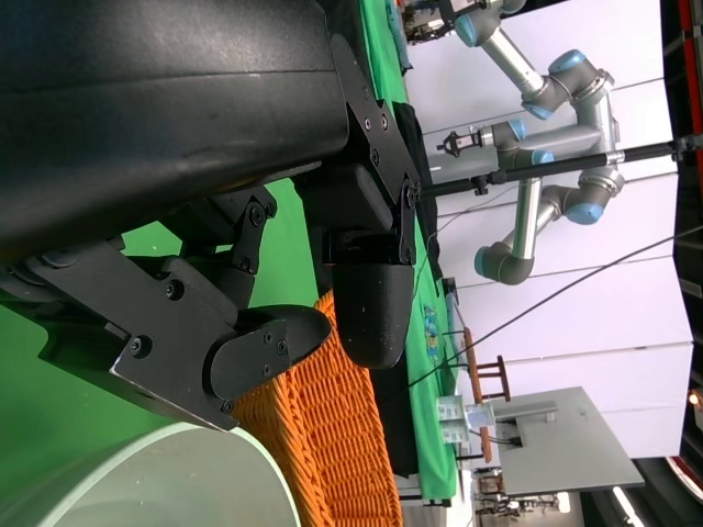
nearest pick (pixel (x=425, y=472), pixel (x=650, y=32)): pixel (x=425, y=472)
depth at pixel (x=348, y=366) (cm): 45.8
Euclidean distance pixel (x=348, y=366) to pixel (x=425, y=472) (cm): 58.1
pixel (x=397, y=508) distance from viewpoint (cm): 46.0
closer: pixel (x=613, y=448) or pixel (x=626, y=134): pixel (x=613, y=448)
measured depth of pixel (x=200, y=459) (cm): 20.7
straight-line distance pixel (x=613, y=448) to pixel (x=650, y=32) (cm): 148.9
